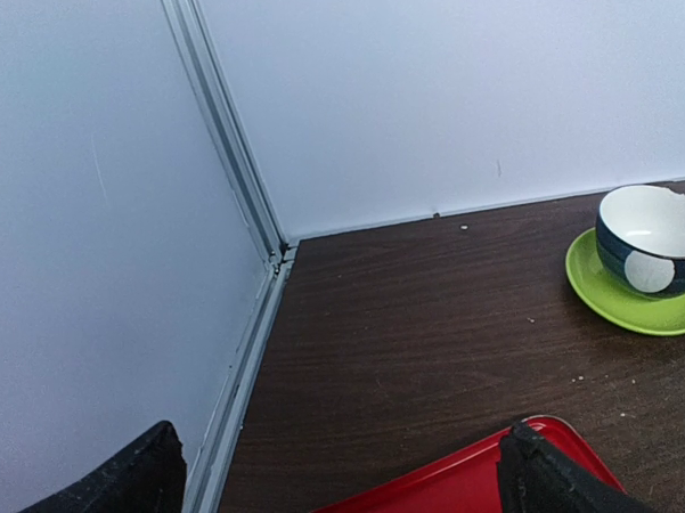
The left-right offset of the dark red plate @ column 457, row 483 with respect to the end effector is 7.1 cm right.
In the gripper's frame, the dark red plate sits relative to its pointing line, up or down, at 12.1 cm down.
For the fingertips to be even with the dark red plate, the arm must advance 5.7 cm.
